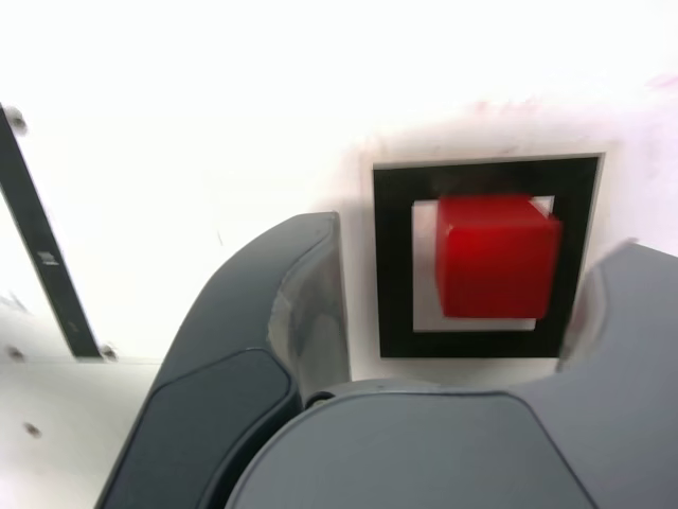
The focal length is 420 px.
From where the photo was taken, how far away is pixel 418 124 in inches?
6.94

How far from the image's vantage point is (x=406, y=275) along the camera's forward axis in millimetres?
206

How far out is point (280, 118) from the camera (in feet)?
0.59

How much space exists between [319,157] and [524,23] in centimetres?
9.6

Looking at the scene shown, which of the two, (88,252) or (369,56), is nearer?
(369,56)

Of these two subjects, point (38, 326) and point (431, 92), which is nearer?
point (431, 92)

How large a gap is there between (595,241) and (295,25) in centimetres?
16.2

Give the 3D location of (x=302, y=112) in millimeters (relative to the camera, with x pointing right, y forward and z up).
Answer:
(-14, 179, 62)

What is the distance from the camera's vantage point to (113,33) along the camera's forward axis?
0.17 metres

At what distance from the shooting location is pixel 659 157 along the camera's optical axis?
0.17 metres

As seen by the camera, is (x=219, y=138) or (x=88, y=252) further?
(x=88, y=252)

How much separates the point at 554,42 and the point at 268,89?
0.379 feet

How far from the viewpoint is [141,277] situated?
0.22 m

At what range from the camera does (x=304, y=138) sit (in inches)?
7.23

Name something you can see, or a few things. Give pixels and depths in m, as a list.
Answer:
- straight black strip (42, 255): 0.224 m
- red cube (495, 255): 0.157 m

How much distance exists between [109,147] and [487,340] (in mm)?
211

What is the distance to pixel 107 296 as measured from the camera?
0.756ft

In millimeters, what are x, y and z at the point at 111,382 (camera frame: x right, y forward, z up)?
(-141, 258, -80)
